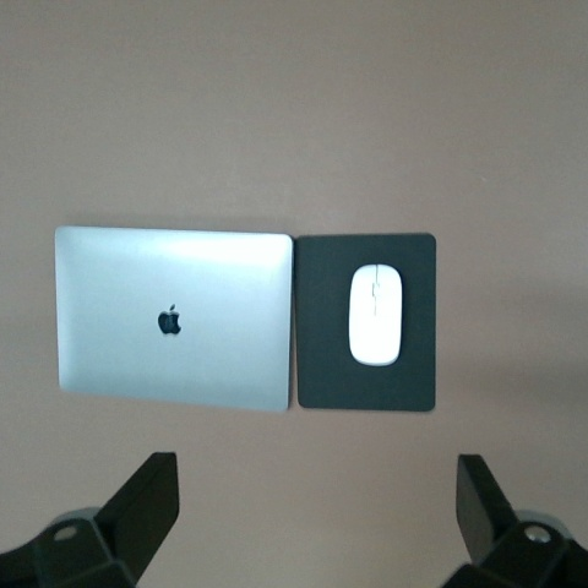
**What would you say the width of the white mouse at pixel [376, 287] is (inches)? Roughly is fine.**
2 in

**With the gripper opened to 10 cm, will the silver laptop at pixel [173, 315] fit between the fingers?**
nope

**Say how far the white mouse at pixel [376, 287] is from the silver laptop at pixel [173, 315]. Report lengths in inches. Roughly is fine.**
10 in

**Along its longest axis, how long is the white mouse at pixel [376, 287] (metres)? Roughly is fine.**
0.11 m

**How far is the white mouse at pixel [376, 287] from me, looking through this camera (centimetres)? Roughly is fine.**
53 cm

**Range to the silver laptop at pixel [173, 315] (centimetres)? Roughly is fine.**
57 cm

